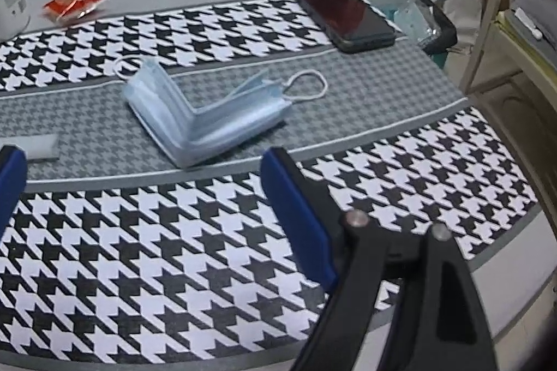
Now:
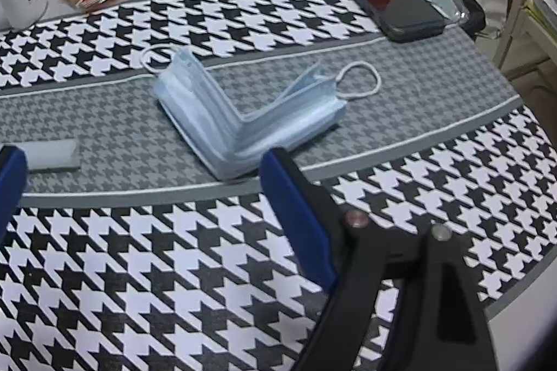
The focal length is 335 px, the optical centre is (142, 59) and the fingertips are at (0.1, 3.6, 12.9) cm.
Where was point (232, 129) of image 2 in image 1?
[188, 123]
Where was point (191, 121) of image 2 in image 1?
[155, 119]
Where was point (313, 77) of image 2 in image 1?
[261, 81]
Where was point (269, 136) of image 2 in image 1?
[219, 129]
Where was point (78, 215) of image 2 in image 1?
[56, 198]
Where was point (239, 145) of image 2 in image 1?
[193, 135]
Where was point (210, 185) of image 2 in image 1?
[171, 172]
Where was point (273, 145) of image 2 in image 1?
[221, 137]
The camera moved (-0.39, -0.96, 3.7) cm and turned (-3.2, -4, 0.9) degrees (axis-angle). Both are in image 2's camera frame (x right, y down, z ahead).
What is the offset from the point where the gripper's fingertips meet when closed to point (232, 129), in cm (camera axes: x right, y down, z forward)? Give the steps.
Same point in image 1: (188, 123)
Lens distortion: too large to triangulate
Estimated depth ~ 16.2 cm
Right of the camera ~ 4.5 cm
Down from the camera ~ 3.5 cm
Offset = (right, down, depth) - fingertips = (4.5, 3.5, 16.2) - (0.1, 3.6, 12.9) = (4.4, -0.1, 3.3) cm
If I closed now, would that point be between the fingertips? no
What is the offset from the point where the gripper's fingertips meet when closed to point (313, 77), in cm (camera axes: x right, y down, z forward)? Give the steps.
Same point in image 1: (261, 81)
Lens distortion: too large to triangulate
Estimated depth ~ 19.7 cm
Right of the camera ~ 11.1 cm
Down from the camera ~ 1.2 cm
Offset = (right, down, depth) - fingertips = (11.1, 1.2, 19.7) - (0.1, 3.6, 12.9) = (11.0, -2.4, 6.8) cm
If I closed now, would that point be between the fingertips? no
